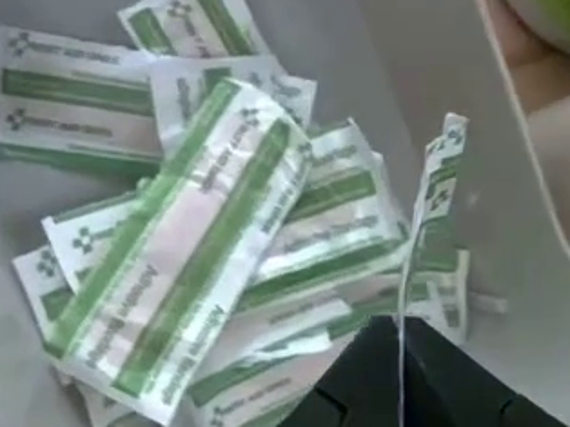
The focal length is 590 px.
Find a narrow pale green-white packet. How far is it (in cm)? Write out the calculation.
Position in the image: (151, 307)
Edges: (102, 391), (271, 100)
Span in the image = √((271 - 102)² + (391 - 100)²) = 337 px
True span ≈ 8.5 cm
Depth = focal length · true span / span in the image = 590 · 8.5 / 337 = 14.9 cm
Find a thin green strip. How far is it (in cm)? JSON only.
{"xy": [236, 44], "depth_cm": 16.4}
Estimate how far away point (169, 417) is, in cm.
14.7
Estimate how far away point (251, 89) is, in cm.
15.7
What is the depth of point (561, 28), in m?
0.197
